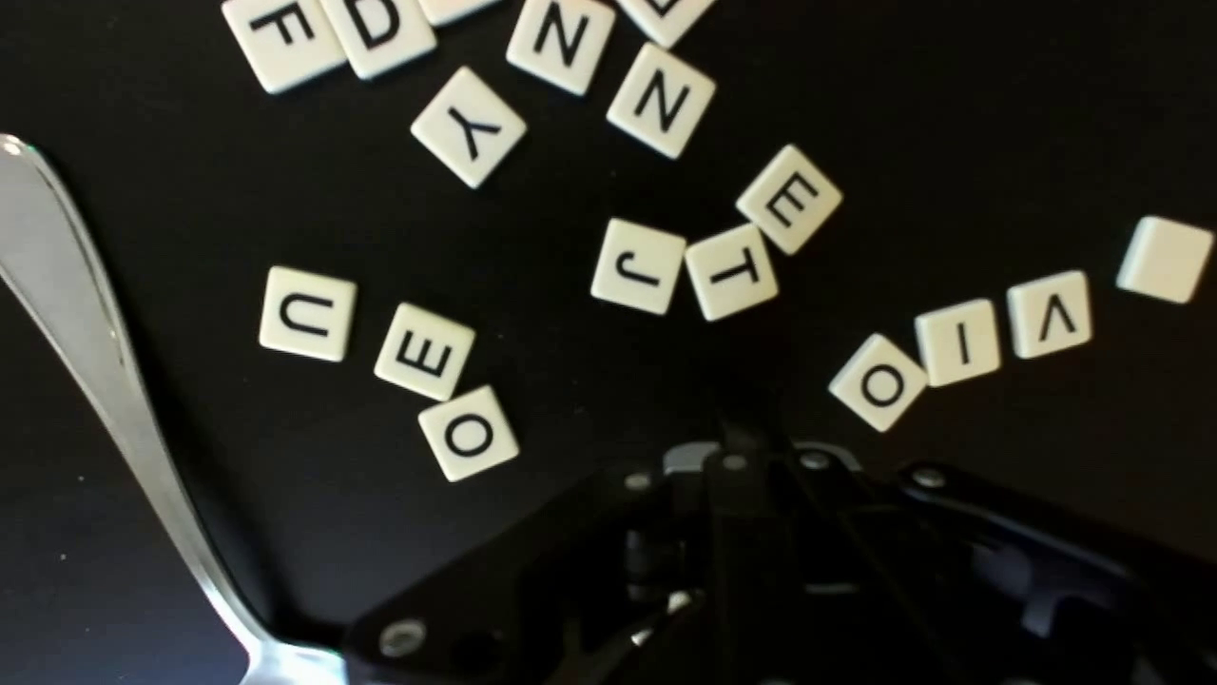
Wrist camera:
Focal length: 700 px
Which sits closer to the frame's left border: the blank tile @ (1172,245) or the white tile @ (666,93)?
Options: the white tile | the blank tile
the white tile
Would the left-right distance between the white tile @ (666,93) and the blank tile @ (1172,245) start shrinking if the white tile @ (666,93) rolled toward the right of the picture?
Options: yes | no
yes
